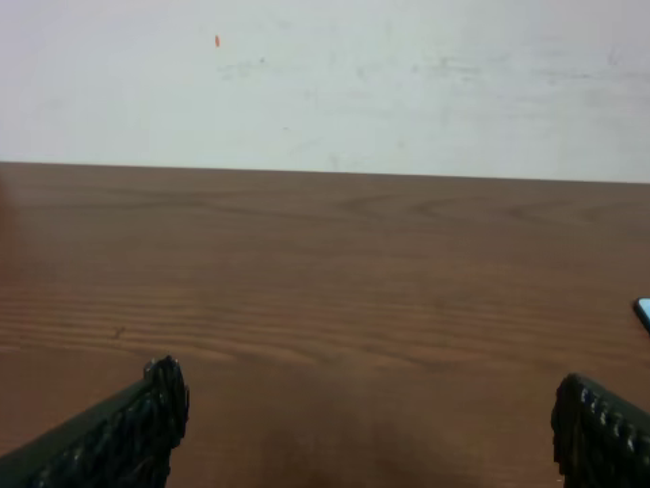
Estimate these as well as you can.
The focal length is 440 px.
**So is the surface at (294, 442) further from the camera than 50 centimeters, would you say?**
no

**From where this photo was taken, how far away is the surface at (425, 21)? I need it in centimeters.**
50.5 centimeters

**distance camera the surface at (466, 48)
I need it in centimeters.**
51.4 centimeters

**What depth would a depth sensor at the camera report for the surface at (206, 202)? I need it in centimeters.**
55.1 centimeters

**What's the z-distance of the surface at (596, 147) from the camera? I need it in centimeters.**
55.5 centimeters

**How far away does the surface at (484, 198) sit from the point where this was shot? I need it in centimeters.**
54.2 centimeters

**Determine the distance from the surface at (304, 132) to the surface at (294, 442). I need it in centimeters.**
42.0 centimeters

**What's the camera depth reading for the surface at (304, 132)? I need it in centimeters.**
59.2 centimeters

